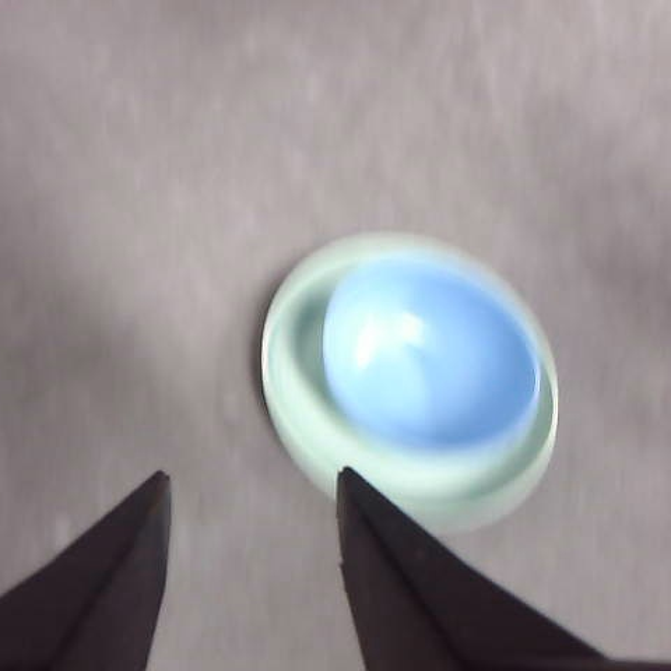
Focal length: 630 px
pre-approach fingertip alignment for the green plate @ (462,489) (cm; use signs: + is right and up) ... 13.3, -16.9
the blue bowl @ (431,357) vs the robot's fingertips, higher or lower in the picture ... higher
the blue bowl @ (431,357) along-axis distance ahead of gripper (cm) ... 30.8
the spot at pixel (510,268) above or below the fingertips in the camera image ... above
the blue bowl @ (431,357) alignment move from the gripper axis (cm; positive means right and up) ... 12.2, -9.9
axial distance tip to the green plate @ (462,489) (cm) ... 25.0
